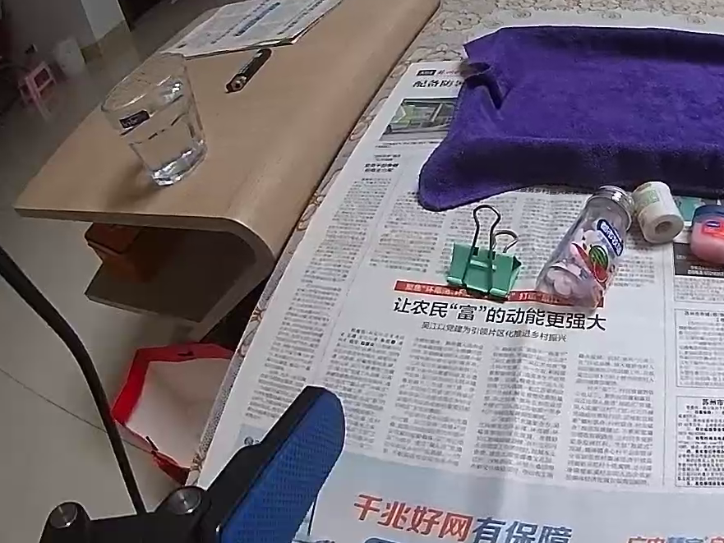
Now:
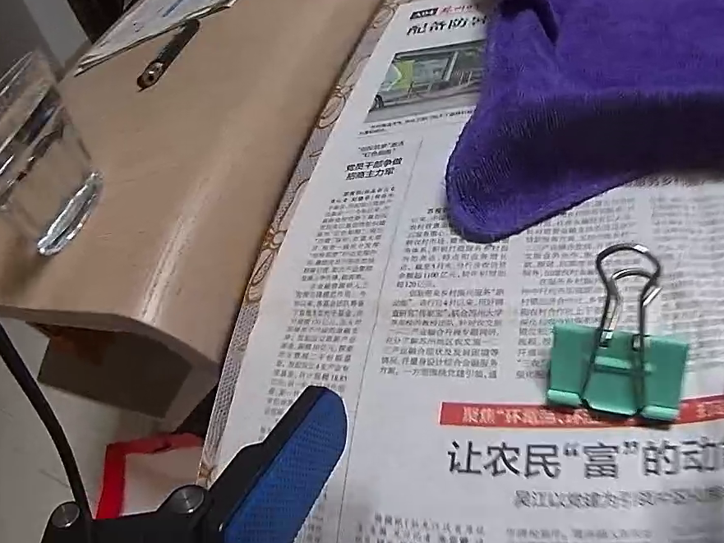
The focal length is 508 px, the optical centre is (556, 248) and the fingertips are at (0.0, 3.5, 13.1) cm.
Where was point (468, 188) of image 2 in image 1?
[430, 182]
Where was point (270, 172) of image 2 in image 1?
[318, 161]
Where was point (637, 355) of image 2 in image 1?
[490, 261]
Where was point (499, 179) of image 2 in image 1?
[446, 179]
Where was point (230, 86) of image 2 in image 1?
[298, 104]
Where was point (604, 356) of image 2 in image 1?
[475, 260]
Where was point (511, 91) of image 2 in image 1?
[459, 133]
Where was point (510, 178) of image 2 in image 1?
[453, 180]
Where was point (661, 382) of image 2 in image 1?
[500, 276]
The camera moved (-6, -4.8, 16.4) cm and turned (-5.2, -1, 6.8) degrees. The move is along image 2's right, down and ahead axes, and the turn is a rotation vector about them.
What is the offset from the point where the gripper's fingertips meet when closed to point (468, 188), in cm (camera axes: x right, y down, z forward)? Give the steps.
Match in image 1: (430, 182)
Lens distortion: too large to triangulate
Estimated depth ≈ 19.9 cm
Right of the camera = (x - centre x) × depth / focal length = (468 - 556) × 19.9 / 508 = -3.4 cm
Down from the camera = (y - centre y) × depth / focal length = (188 - 248) × 19.9 / 508 = -2.4 cm
From the fingertips = (right, down, depth) - fingertips = (-3.4, -2.4, 19.9) - (0.0, 3.5, 13.1) = (-3.4, -5.9, 6.8) cm
Between the fingers? no
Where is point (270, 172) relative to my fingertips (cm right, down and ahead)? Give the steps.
Match in image 1: (318, 161)
Lens distortion: significant, but it mostly cancels in the depth
Without the rotation = (318, 161) rotated by (5.2, 1, -6.8) degrees = (313, 143)
Disparity in x = 313 - 270 = 43 px
Pixels from centre = 313 - 556 = -243 px
Depth = (focal length × move right - pixels from centre × move ahead) / disparity = (508 × (-6) - (-243) × 16.4) / 43 = (-3048 - (-3985.2)) / 43 = 937.2 / 43 = 21.8 cm
Right of the camera ≈ -14.0 cm
Down from the camera ≈ -3.7 cm
From the fingertips = (right, down, depth) - fingertips = (-14.0, -3.7, 21.8) - (0.0, 3.5, 13.1) = (-14.0, -7.2, 8.7) cm
Between the fingers? no
